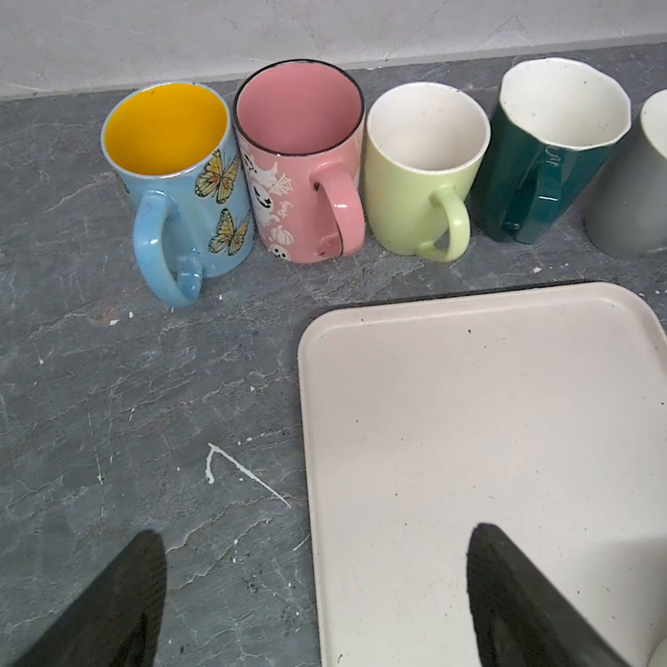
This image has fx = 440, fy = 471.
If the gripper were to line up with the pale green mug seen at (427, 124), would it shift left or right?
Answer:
right
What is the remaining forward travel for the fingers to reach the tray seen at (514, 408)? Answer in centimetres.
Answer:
18.5 centimetres
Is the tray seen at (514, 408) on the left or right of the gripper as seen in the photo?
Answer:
right
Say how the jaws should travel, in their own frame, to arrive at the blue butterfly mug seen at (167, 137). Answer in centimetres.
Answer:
11.0 centimetres to the left, 4.9 centimetres up, 28.1 centimetres forward
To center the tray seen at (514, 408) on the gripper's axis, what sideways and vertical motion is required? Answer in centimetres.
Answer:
14.0 centimetres to the right, 10.9 centimetres down
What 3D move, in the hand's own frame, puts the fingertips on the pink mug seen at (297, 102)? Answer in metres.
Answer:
0.013 metres to the left, 0.071 metres up, 0.288 metres forward
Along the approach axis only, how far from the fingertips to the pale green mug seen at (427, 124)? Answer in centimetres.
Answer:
29.2 centimetres
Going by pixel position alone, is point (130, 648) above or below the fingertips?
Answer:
below
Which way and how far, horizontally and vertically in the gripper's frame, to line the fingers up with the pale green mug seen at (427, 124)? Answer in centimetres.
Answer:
8.4 centimetres to the right, 5.7 centimetres up
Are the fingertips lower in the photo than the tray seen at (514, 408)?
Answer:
yes
